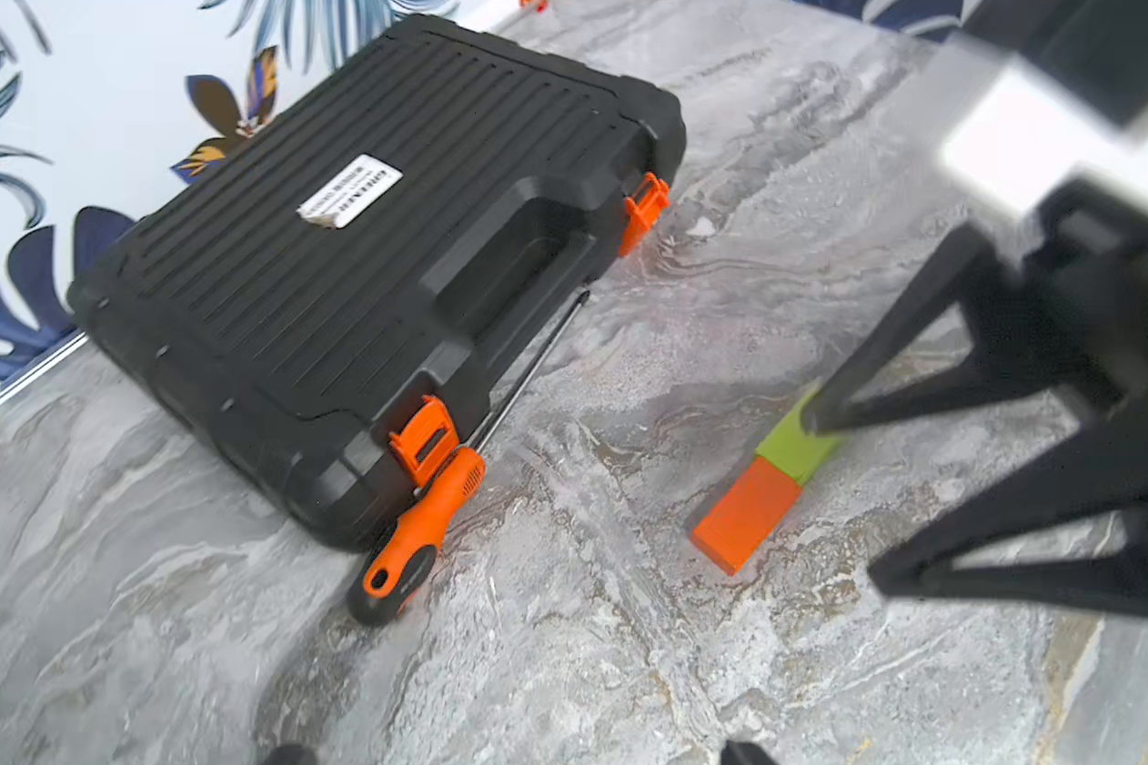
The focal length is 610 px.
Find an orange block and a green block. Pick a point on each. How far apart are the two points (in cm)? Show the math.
Orange block: at (760, 498), depth ≈ 33.2 cm
Green block: at (801, 465), depth ≈ 33.8 cm
Difference across the image ≈ 3.1 cm
Depth difference = 33.8 − 33.2 = 0.6 cm
Total distance = √(difference across the image² + depth difference²) = √(3.1² + 0.6²) = 3.2 cm
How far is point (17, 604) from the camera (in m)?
0.378
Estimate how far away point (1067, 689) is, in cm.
28.5
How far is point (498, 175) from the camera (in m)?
0.401
